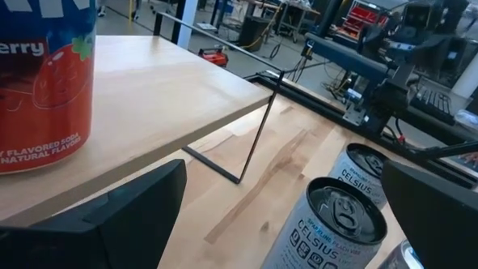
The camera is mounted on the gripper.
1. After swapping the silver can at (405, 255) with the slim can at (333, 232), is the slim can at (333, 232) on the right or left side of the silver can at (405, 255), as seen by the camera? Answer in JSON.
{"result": "right"}
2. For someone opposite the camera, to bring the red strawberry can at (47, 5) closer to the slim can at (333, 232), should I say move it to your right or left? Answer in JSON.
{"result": "left"}
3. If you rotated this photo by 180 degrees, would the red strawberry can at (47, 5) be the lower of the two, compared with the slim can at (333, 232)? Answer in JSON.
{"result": "yes"}
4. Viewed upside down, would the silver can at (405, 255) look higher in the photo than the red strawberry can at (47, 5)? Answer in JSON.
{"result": "yes"}
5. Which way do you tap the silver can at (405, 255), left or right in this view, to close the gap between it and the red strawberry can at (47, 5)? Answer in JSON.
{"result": "left"}
